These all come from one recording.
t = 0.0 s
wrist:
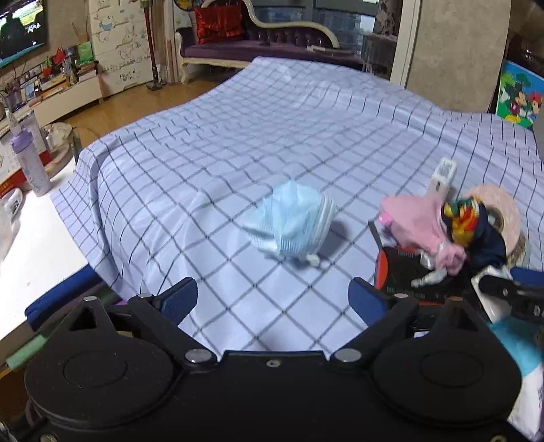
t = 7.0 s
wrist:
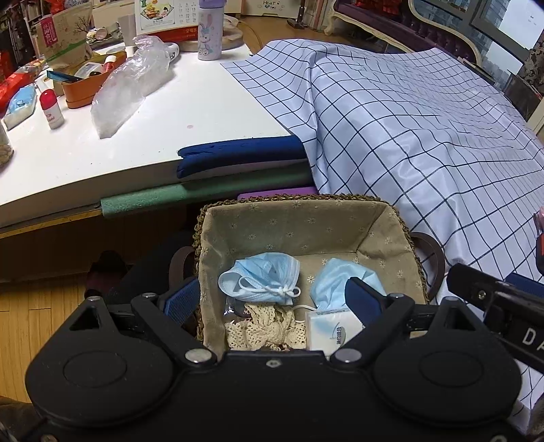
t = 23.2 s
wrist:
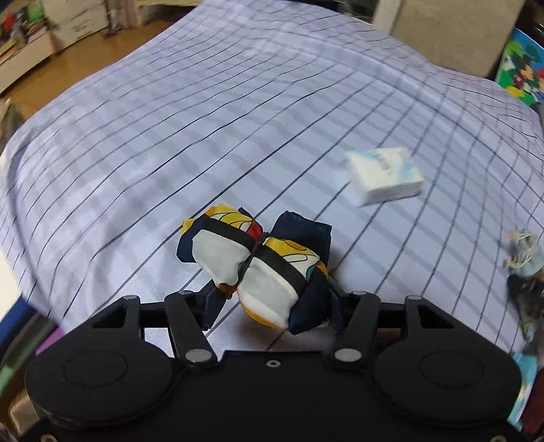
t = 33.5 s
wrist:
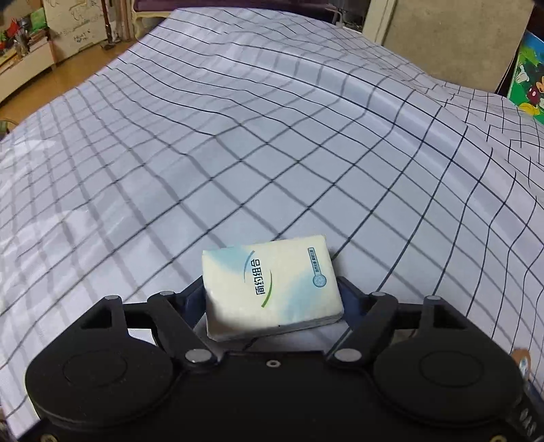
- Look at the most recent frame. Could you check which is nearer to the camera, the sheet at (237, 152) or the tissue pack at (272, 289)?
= tissue pack
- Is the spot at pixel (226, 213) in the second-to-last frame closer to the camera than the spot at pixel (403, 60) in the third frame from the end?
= yes
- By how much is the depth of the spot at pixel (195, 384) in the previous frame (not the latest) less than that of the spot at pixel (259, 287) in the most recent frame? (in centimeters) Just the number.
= 7
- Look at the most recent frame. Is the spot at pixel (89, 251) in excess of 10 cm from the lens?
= yes
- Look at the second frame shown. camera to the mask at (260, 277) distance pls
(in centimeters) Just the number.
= 26
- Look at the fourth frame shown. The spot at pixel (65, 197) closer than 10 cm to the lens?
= no
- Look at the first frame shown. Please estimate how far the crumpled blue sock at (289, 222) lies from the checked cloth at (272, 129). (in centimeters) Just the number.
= 32
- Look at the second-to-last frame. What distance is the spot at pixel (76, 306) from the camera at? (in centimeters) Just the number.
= 17
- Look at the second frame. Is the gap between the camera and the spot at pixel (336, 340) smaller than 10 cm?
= no
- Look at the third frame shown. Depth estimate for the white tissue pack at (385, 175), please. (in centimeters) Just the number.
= 21
